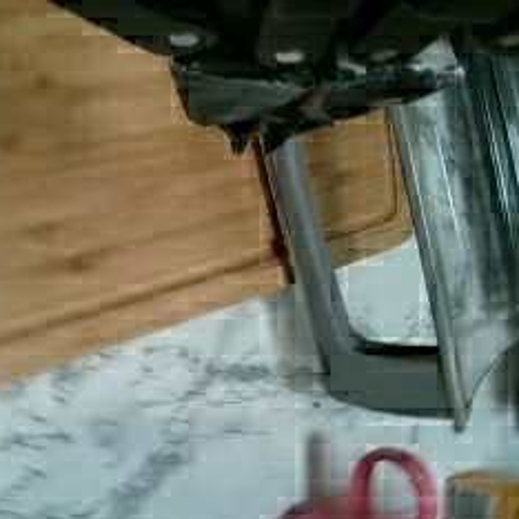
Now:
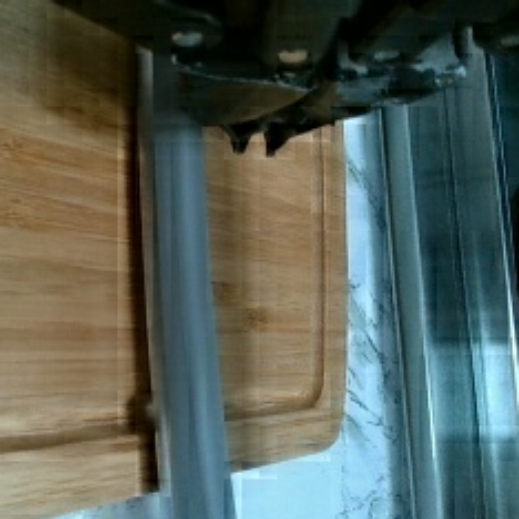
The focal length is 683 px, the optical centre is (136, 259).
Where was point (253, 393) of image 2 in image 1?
[348, 221]
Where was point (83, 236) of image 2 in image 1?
[231, 163]
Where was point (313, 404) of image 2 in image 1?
[391, 218]
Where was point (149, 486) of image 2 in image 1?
[290, 280]
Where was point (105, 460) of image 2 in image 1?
[265, 272]
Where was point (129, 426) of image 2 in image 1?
[274, 254]
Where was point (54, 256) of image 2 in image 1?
[219, 178]
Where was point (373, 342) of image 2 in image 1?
[448, 162]
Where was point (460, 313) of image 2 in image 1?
[509, 129]
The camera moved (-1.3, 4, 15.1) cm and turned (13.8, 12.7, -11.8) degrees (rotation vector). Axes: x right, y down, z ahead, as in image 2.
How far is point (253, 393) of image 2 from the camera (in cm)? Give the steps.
Match in image 1: (348, 221)
Lens distortion: small
With the camera's turn undone = (348, 221) rotated by (-13.8, -12.7, 11.8) degrees = (180, 413)
Parallax in x = 180 - 253 = -73 px
Pixels from centre = 180 - 136 = 44 px
Depth = (focal length * move right - pixels from centre * move ahead) / parallax = (683 * (-1.3) - 44 * 15.1) / (-73) = (-887.9 - 664.4) / (-73) = -1552.3 / (-73) = 21.3 cm
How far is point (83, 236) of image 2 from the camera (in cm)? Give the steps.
Match in image 1: (231, 163)
Lens distortion: small
With the camera's turn undone = (231, 163) rotated by (-13.8, -12.7, 11.8) degrees = (80, 334)
Parallax in y = 334 - 236 = 98 px
Pixels from centre = 334 - 259 = 75 px
Depth = (focal length * move down - pixels from centre * move ahead) / parallax = (683 * 4 - 75 * 15.1) / 98 = (2732 - 1132.5) / 98 = 1599.5 / 98 = 16.3 cm
